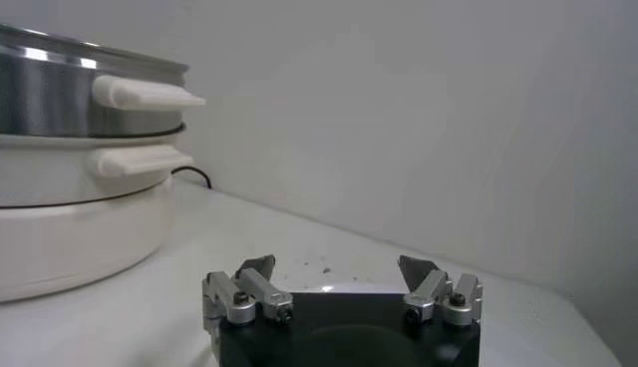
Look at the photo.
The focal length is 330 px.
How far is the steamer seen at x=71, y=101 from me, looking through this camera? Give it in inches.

~9.5 in

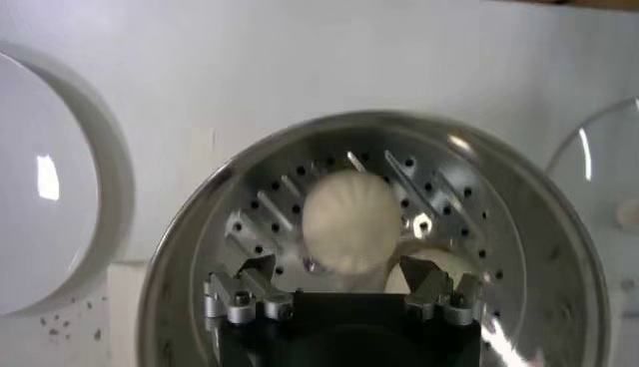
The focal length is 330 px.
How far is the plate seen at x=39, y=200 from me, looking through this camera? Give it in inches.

~15.6 in

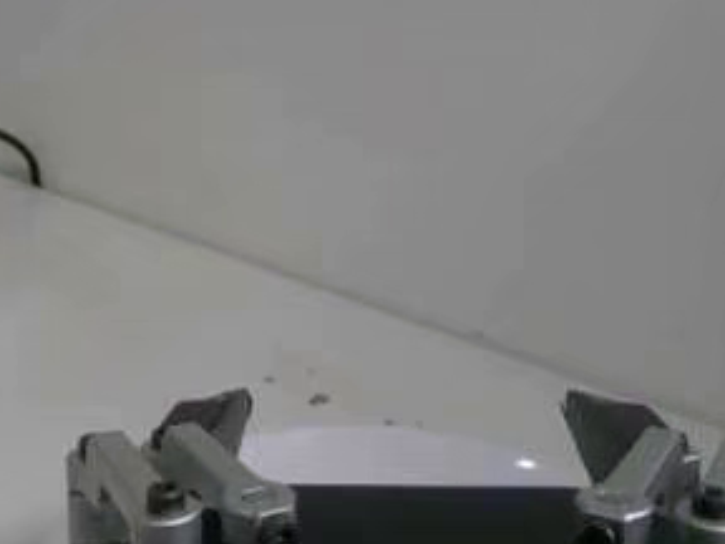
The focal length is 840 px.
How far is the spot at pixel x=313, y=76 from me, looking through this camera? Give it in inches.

~22.0 in

